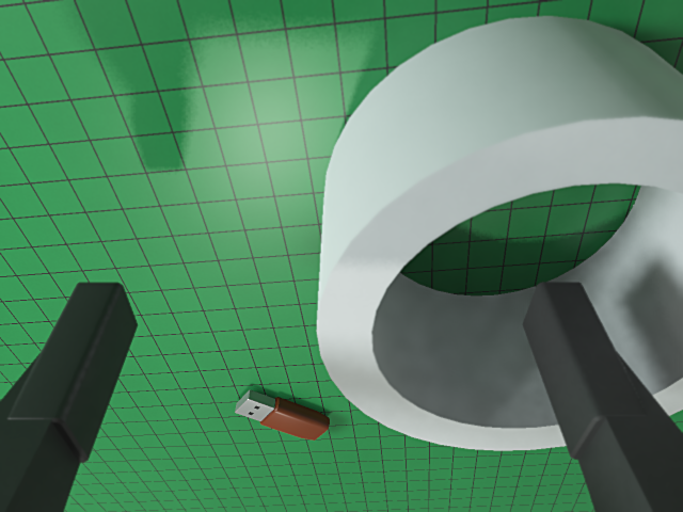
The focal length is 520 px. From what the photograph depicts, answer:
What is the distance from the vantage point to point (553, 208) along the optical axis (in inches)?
5.78

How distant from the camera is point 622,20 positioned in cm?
11.3

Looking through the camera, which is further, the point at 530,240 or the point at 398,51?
the point at 530,240

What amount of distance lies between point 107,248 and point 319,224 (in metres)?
0.066

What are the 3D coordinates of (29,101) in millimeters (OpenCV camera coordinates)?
(-77, -38, 127)

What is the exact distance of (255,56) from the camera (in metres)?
0.119

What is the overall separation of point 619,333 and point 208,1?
13.1 centimetres

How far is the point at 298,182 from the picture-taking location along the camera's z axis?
0.142 m

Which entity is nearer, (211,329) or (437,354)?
(437,354)

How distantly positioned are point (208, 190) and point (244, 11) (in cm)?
5.0

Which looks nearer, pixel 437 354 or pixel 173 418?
pixel 437 354

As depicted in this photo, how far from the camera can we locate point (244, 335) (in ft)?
0.606

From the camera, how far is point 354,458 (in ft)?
0.799

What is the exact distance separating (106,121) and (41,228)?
0.046m

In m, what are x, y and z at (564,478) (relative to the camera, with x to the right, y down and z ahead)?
(0.110, 0.110, 0.256)

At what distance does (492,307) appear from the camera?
0.166 metres

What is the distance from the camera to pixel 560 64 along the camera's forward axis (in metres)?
0.093
